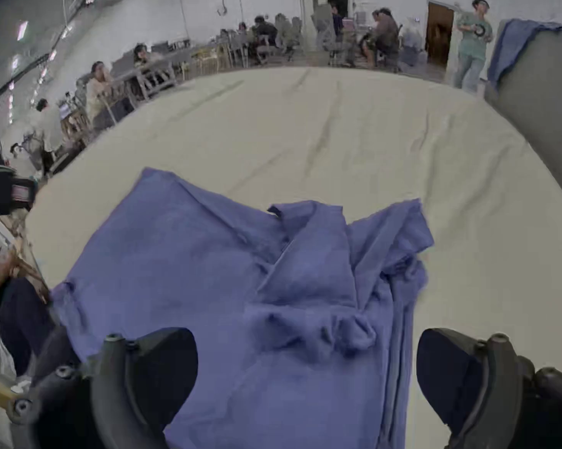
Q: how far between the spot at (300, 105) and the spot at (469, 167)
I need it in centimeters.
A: Approx. 47.1 cm
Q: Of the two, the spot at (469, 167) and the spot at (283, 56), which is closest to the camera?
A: The spot at (469, 167)
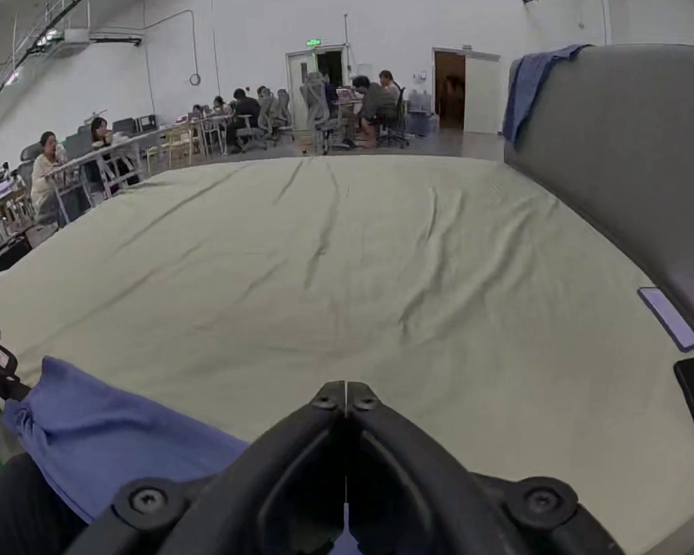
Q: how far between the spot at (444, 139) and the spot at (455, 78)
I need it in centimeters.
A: Approx. 213.2 cm
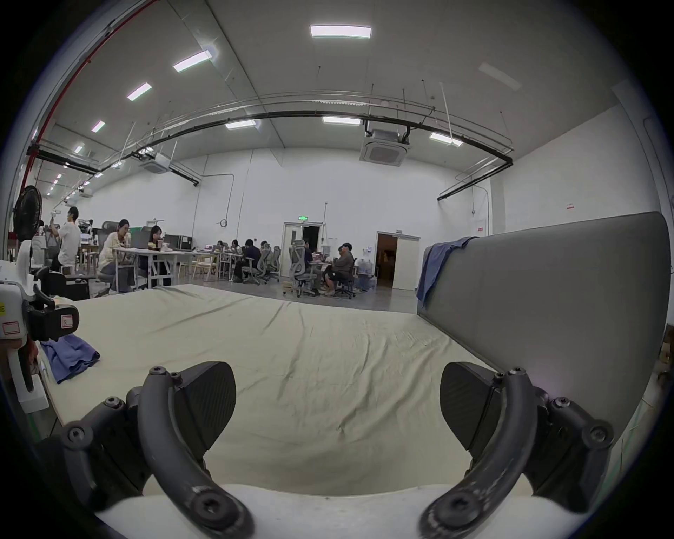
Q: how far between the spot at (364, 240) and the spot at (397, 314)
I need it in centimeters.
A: Approx. 606.6 cm
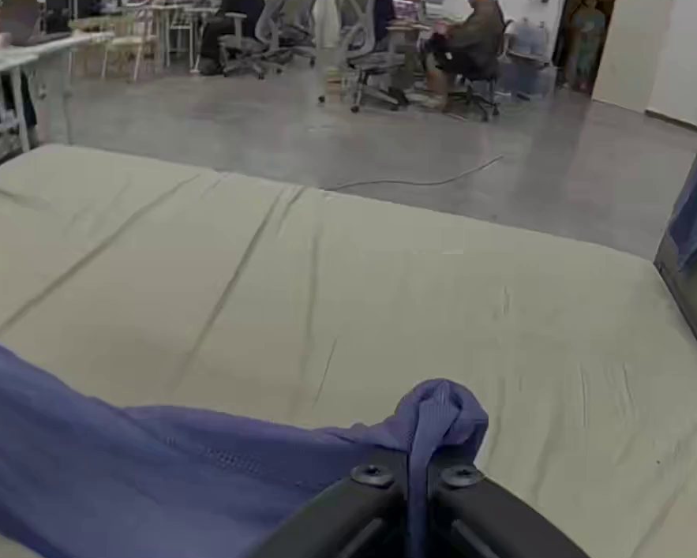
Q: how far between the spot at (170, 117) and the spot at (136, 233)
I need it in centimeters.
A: Approx. 265.0 cm
